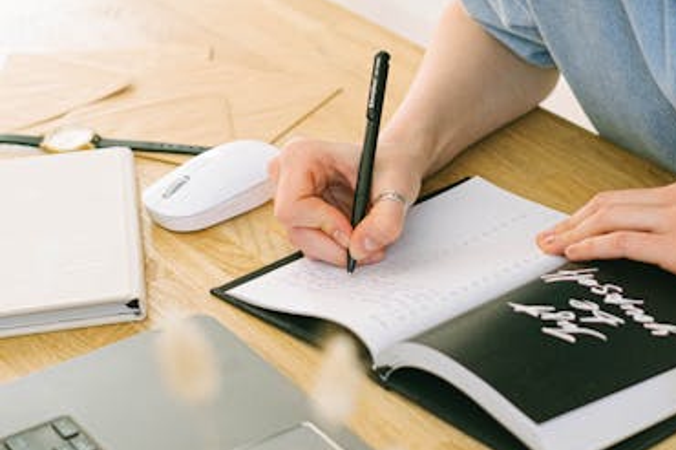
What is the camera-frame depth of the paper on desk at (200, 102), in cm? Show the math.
Opposite edges: (58, 121), (306, 121)
Physical size across the view ~ 21.8 cm
Apparent size = 306 - 58 = 248 px
Focal length ~ 1700 px
Depth = focal length * physical size / apparent size = 1700 * 21.8 / 248 = 149.4 cm
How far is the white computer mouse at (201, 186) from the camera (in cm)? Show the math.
Opposite edges: (144, 211), (277, 154)
Physical size across the view ~ 11.2 cm
Apparent size = sqrt((277 - 144)**2 + (211 - 154)**2) = 145 px
Depth = focal length * physical size / apparent size = 1700 * 11.2 / 145 = 131.3 cm
